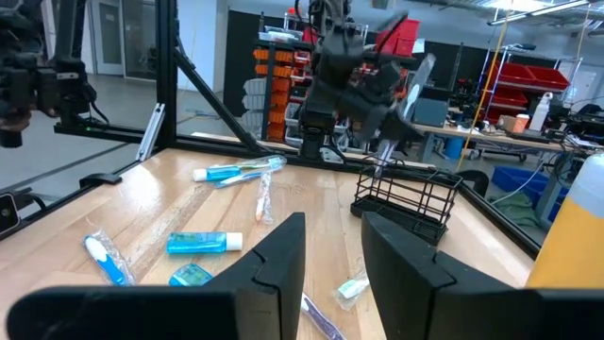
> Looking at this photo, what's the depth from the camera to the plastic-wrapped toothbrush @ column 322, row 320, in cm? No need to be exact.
30 centimetres.
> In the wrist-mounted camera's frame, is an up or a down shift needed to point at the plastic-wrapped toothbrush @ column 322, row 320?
Down.
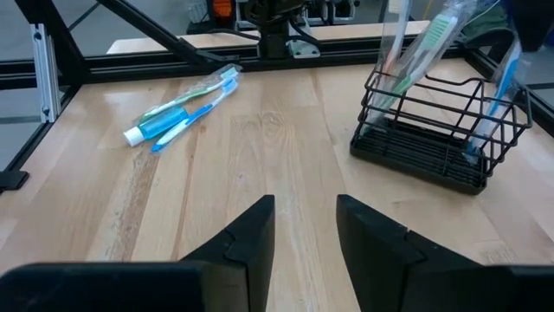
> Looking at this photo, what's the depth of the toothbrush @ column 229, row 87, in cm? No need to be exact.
47 centimetres.
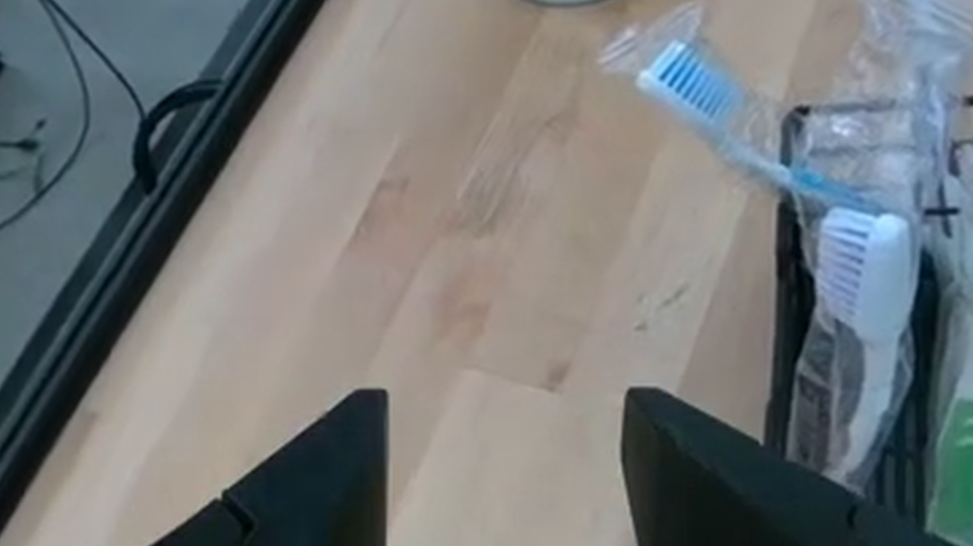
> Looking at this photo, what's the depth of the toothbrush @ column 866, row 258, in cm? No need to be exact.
16 centimetres.
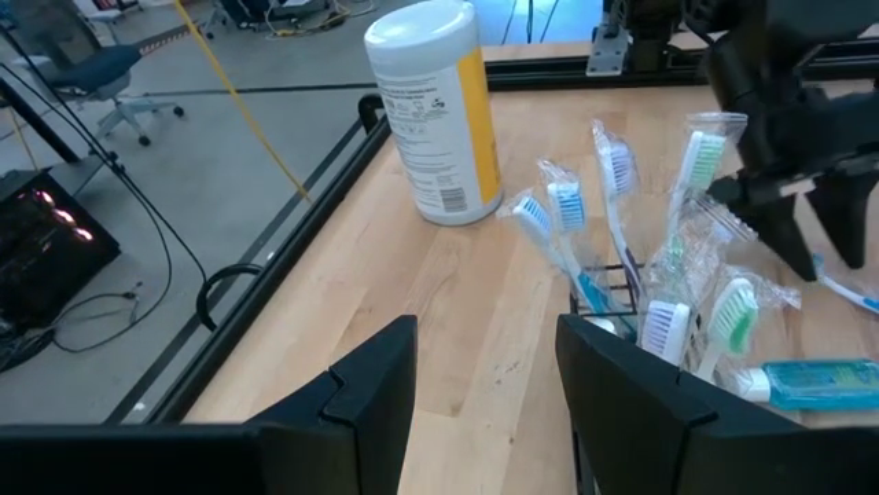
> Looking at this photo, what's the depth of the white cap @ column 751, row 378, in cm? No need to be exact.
31 centimetres.
